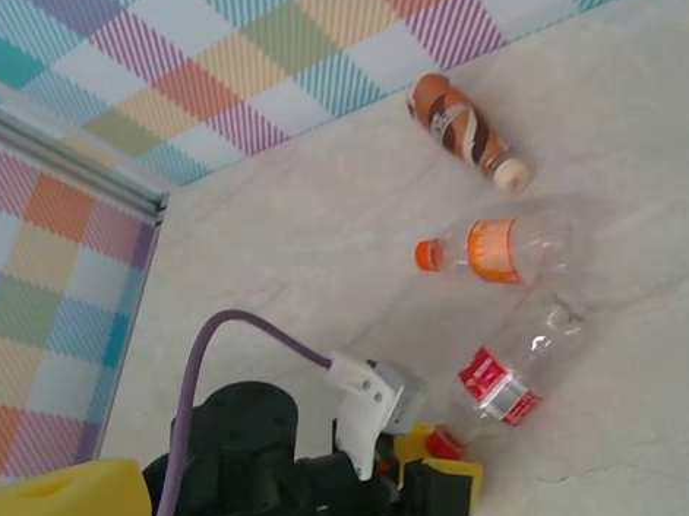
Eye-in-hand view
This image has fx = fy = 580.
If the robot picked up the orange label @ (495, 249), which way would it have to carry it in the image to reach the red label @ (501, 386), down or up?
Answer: Down
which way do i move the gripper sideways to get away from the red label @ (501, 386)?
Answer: Left
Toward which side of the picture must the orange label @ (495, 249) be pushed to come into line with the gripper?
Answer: Left
